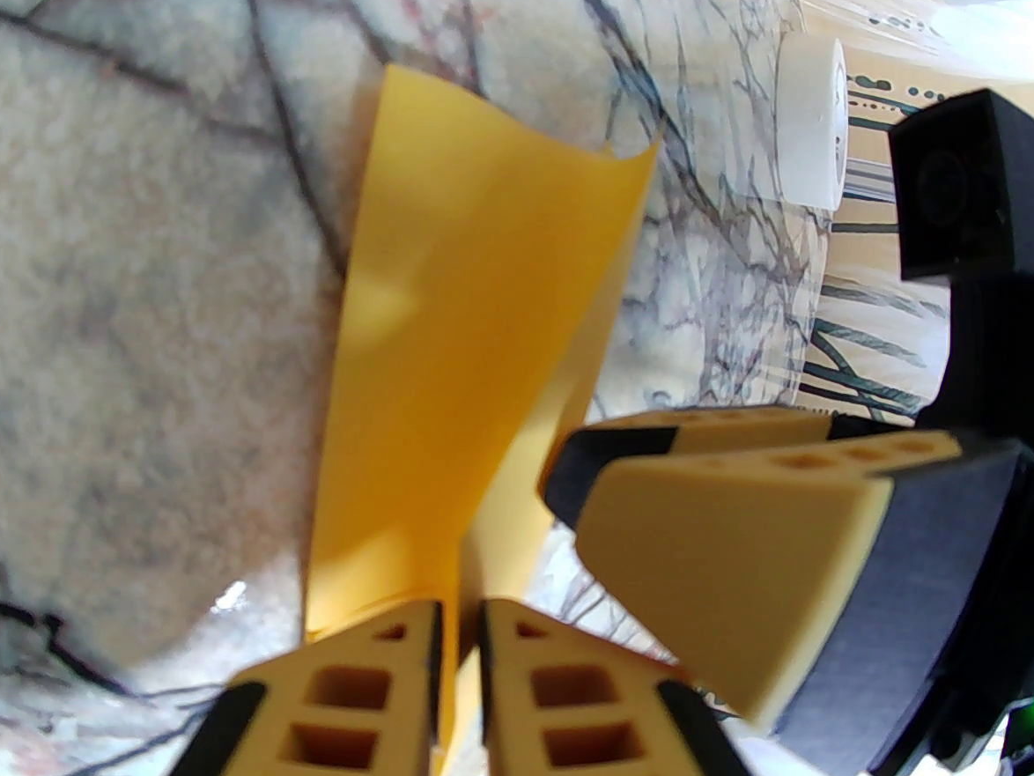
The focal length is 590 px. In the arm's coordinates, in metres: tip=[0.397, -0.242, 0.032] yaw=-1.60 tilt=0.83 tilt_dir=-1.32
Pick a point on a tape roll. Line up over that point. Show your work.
Tape roll: pixel (810, 63)
Where the gripper would land: (431, 600)
Error right in the image ~ 0.304 m
Error up in the image ~ 0.151 m
Image right, in the arm's axes = (cos(yaw), sin(yaw)) = (cos(-1.60), sin(-1.60)) = (-0.029, -1.000)
Image up, in the arm's axes = (-sin(yaw), cos(yaw)) = (1.000, -0.029)
Move = error right * image right + error up * image up = 0.304 * (-0.029, -1.000) + 0.151 * (1.000, -0.029) = (0.142, -0.308) m
Goal = tip + move = (0.397, -0.242) + (0.142, -0.308) = (0.539, -0.550) m
Length of the move = sqrt(0.142**2 + (-0.308)**2) = 0.339 m
Lined up before moving (within 0.02 m)? 0.339 >= 0.02, so no
